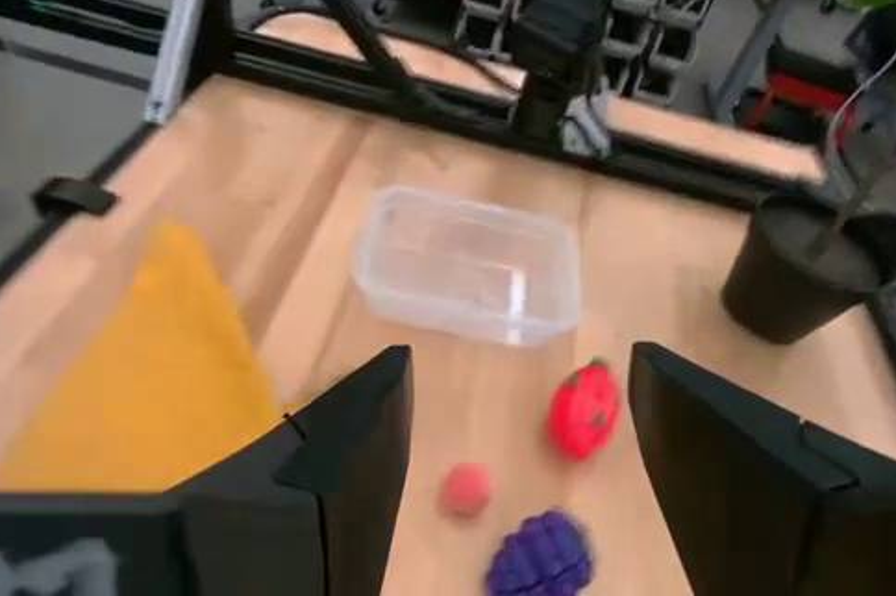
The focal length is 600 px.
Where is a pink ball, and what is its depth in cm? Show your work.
Pixel: (465, 495)
Endpoints: (465, 463), (465, 515)
Size in pixels = 515 - 463 = 52 px
Real size: about 3.1 cm
Depth = focal length * real size / size in pixels = 600 * 3.1 / 52 = 35.8 cm
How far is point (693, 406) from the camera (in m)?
0.080
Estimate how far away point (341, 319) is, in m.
0.461
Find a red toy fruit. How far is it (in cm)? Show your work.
Pixel: (584, 408)
Endpoints: (552, 439), (616, 385)
Size in pixels = sqrt((616 - 552)^2 + (439 - 385)^2) = 84 px
Real size: about 5.7 cm
Depth = focal length * real size / size in pixels = 600 * 5.7 / 84 = 40.7 cm
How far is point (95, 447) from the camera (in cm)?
35.4
